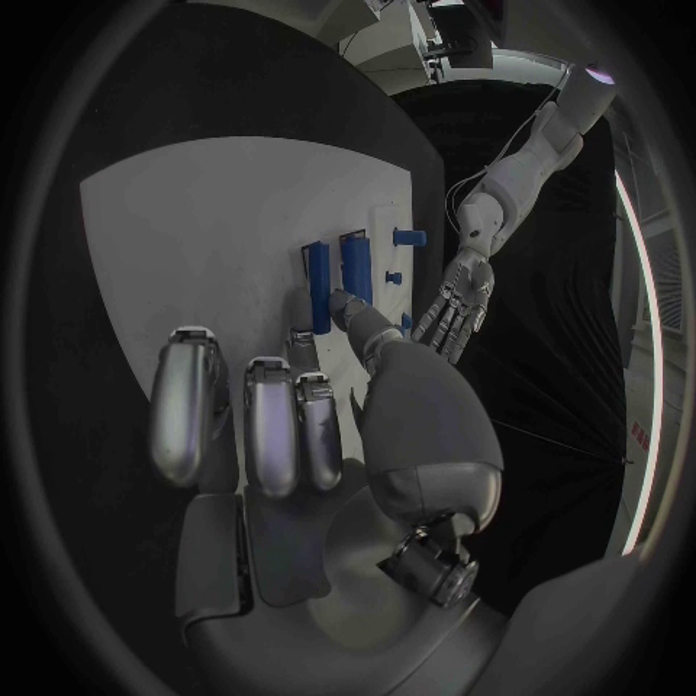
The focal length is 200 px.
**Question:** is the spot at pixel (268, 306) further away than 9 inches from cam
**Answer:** no

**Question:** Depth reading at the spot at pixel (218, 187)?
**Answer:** 3.4 inches

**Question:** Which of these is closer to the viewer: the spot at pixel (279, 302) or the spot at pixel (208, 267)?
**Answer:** the spot at pixel (208, 267)

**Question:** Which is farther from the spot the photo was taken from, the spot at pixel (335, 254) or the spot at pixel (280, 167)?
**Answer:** the spot at pixel (335, 254)

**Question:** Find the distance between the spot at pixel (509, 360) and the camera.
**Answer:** 28.0 inches

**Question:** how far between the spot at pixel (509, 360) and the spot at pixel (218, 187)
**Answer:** 41.6 inches

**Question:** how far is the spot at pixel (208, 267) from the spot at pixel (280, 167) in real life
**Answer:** 3.1 inches

